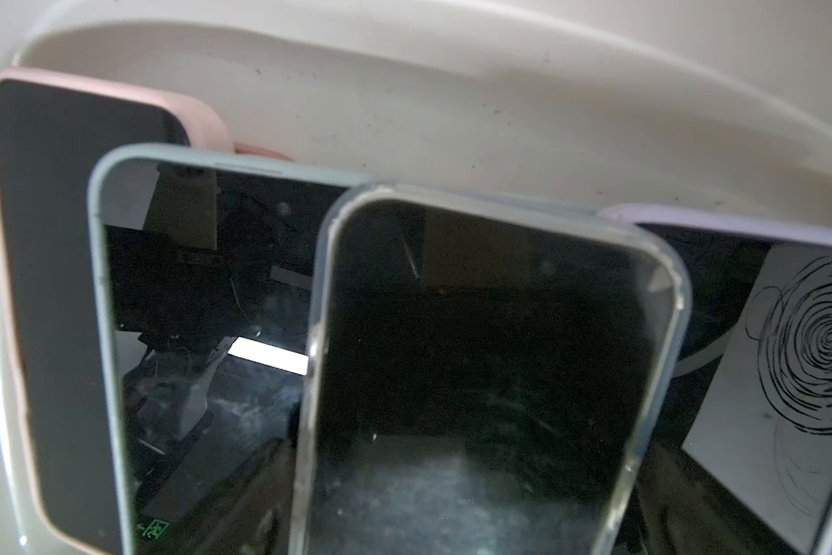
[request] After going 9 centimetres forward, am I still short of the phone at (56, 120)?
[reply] nope
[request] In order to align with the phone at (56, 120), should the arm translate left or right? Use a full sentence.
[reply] To reach the phone at (56, 120), the hand has to go left.
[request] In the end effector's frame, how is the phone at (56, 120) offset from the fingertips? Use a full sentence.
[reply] You'd move 10.8 centimetres to the left, 7.1 centimetres up and 3.7 centimetres forward.
